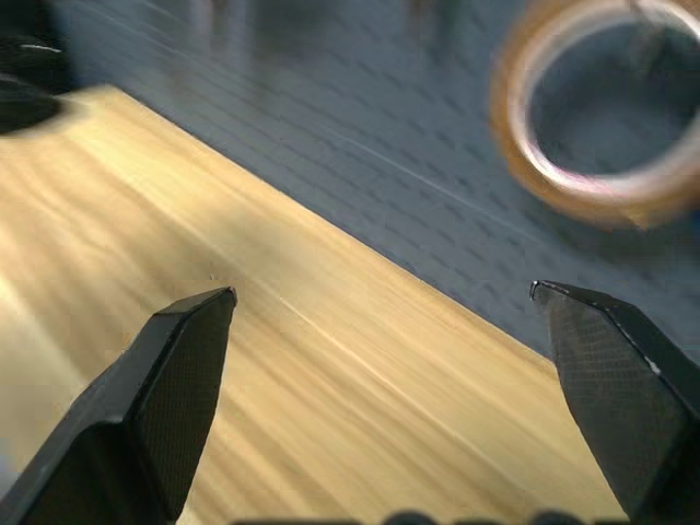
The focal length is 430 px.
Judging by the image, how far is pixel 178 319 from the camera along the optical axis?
0.078 meters

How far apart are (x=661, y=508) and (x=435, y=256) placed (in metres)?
0.288

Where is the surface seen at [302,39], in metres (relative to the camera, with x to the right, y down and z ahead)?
(-0.032, -0.167, 0.320)

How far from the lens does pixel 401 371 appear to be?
311mm

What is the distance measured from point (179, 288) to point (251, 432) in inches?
5.17

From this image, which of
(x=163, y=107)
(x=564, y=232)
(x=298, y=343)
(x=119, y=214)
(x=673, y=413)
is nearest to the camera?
(x=673, y=413)

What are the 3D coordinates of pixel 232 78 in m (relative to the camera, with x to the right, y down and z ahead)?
(-0.105, -0.172, 0.397)

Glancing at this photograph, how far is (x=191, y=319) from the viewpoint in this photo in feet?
0.261

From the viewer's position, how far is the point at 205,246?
0.374 metres

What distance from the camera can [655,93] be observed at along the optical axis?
0.191 metres

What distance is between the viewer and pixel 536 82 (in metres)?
0.204

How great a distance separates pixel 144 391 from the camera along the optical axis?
64 millimetres

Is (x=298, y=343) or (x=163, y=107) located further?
(x=163, y=107)

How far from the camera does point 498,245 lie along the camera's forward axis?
30.4 centimetres

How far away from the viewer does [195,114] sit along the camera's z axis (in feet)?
1.559

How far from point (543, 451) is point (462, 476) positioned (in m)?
0.059

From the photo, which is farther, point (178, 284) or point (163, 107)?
point (163, 107)

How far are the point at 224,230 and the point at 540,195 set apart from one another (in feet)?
0.884

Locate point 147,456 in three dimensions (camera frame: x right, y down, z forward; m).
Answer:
(-0.029, 0.028, 0.063)

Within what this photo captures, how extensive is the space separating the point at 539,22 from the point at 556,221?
0.390 feet

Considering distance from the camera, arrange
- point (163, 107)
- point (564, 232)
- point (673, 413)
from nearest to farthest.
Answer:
point (673, 413)
point (564, 232)
point (163, 107)

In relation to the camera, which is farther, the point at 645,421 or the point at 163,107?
the point at 163,107

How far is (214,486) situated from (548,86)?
0.938 feet
